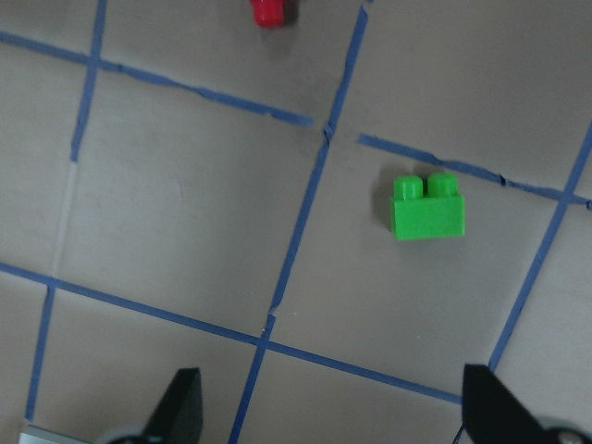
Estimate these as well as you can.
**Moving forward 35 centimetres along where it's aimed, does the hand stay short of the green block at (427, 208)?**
Nope

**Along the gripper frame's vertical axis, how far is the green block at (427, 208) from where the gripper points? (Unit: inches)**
It's 1.7 inches up in the gripper's frame.

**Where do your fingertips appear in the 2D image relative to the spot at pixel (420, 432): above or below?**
In the 2D image, the fingertips are above the spot at pixel (420, 432).

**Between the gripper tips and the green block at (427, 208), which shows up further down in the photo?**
The gripper tips are further down in the photo.

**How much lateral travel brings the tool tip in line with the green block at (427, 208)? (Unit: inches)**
Probably 4.2 inches right.

